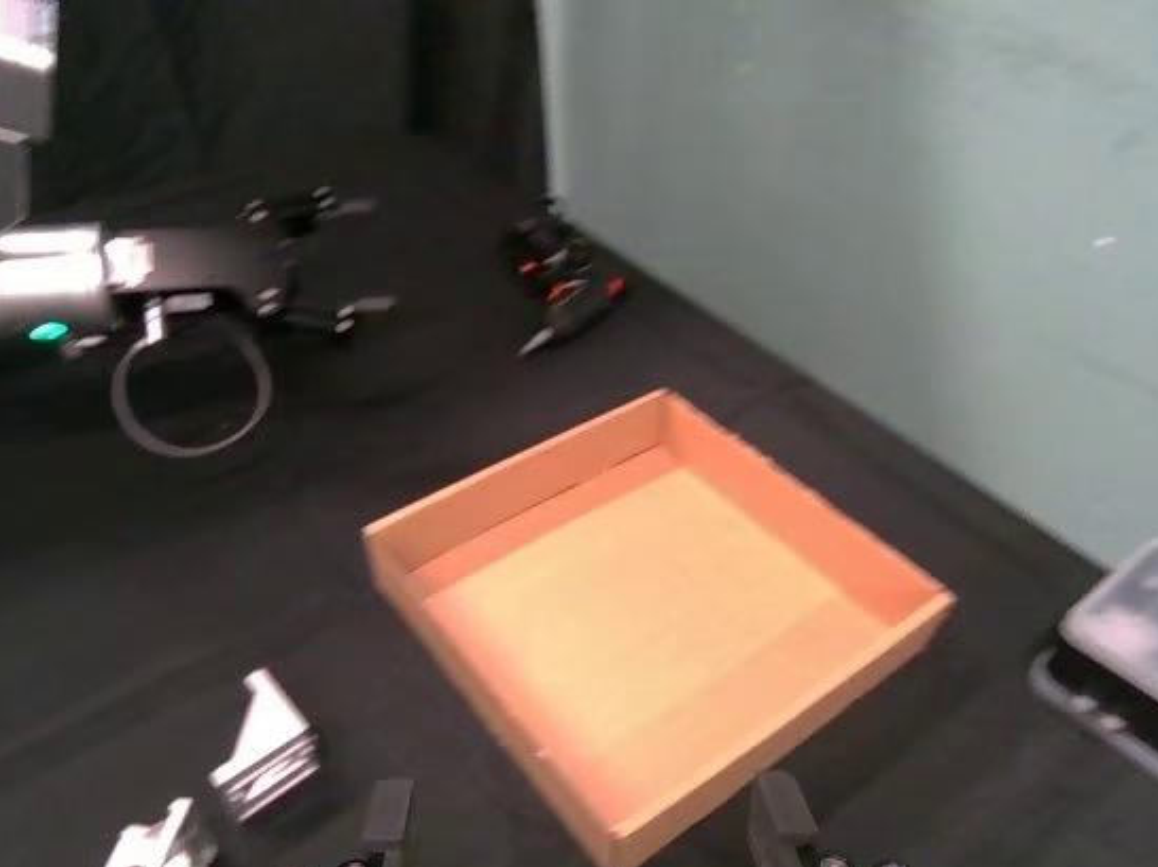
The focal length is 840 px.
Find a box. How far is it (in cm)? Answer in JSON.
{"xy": [779, 742], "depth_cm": 34.8}
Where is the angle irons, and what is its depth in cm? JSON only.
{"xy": [272, 747], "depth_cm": 33.7}
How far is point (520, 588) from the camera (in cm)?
43.9
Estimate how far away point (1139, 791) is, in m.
0.358
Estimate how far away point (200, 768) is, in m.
0.367
